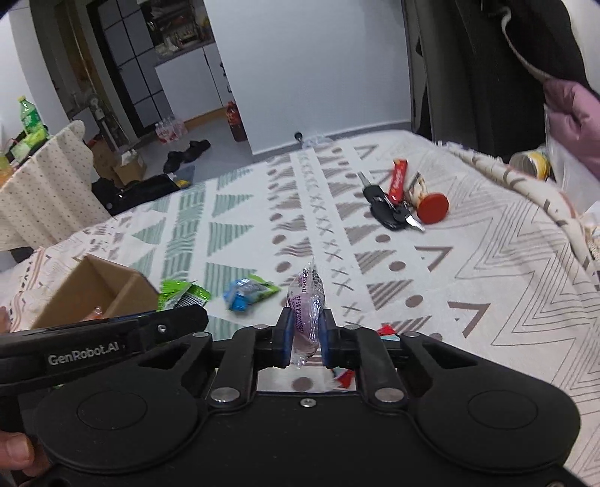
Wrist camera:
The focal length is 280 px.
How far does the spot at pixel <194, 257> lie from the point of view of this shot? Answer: 38.3 cm
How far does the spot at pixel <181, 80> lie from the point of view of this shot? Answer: 202.7 cm
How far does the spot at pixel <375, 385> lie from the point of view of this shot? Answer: 6.0 cm
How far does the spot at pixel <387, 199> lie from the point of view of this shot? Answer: 34.4 cm
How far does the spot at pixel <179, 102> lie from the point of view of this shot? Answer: 217.8 cm
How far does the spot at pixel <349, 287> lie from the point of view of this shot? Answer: 29.0 cm
